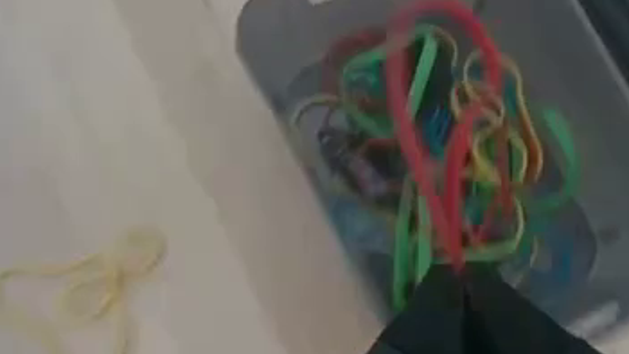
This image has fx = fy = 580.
Pixel (584, 349) and pixel (297, 83) differ in depth, and the closer of them is pixel (584, 349).
Measured in 3D, the distance from pixel (478, 119) to pixel (56, 340) is 25.0 cm.
Pixel (356, 268) is at a depth of 31.5 cm.
Pixel (601, 182) appears at a camera distance of 30.4 cm.
Pixel (297, 6) lies at roughly 26.7 cm from the camera.
The camera sees pixel (478, 119) at a depth of 30.6 cm.
In this image, the depth of pixel (56, 340) is roughly 31.7 cm.
